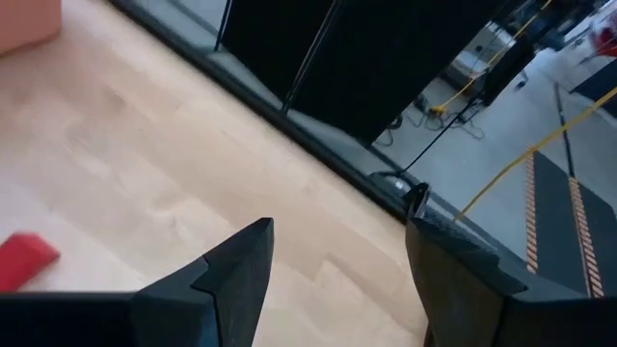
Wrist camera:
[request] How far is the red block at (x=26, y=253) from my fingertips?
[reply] 27.4 cm
